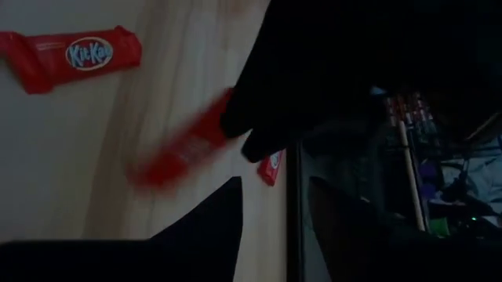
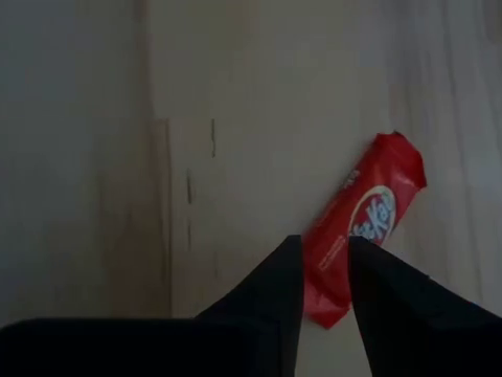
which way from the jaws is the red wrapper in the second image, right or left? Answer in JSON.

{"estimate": "right"}

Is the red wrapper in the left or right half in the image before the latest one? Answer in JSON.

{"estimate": "left"}

